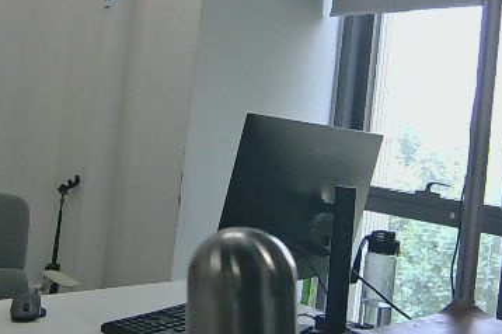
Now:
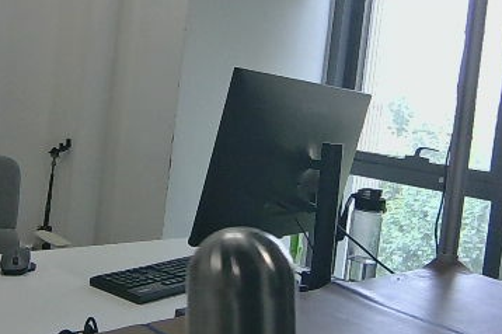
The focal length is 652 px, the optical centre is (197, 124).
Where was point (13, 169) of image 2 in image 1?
[22, 208]
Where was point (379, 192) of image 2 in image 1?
[392, 235]
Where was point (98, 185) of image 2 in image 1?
[107, 223]
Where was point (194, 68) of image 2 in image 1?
[203, 105]
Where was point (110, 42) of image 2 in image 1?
[119, 80]
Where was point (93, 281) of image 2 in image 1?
[104, 327]
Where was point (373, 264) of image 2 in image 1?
[388, 308]
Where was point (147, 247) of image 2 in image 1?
[158, 290]
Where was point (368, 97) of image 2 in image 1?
[379, 138]
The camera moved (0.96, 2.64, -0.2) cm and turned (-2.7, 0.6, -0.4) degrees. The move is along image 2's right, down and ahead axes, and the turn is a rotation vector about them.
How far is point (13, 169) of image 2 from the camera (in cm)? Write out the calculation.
Same point in image 1: (22, 208)
Lens distortion: small
With the camera's turn undone = (22, 208) rotated by (2.7, -0.6, 0.4) degrees = (15, 176)
Disparity in y = 176 - 169 = 7 px, too small to triangulate
Depth by eye ≈ 222.2 cm
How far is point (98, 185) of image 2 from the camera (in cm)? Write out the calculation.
Same point in image 1: (107, 223)
Lens distortion: small
With the camera's turn undone = (107, 223) rotated by (2.7, -0.6, 0.4) degrees = (100, 191)
Disparity in y = 191 - 185 = 6 px, too small to triangulate
Depth by eye ≈ 275.4 cm
